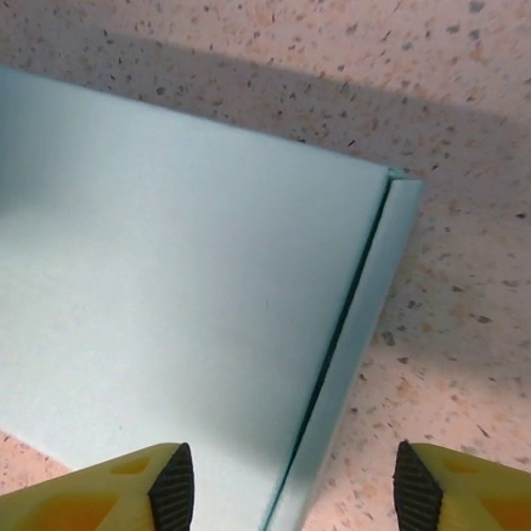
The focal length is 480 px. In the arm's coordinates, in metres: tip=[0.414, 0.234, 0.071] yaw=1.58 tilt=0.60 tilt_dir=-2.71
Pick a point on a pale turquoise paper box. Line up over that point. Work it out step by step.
Pale turquoise paper box: at (159, 274)
Spot straight below the gripper: (316, 444)
Error right in the image ≈ -0.042 m
Error up in the image ≈ 0.042 m
Image right, in the arm's axes = (cos(yaw), sin(yaw)) = (cos(1.58), sin(1.58)) = (-0.009, 1.000)
Image up, in the arm's axes = (-sin(yaw), cos(yaw)) = (-1.000, -0.009)
Move = error right × image right + error up × image up = -0.042 × (-0.009, 1.000) + 0.042 × (-1.000, -0.009) = (-0.042, -0.042) m
Target = tip + move = (0.414, 0.234) + (-0.042, -0.042) = (0.372, 0.192) m
Length of the move = √((-0.042)² + (-0.042)²) = 0.059 m
Lined up already (within 0.02 m)? 0.059 ≥ 0.02, so no
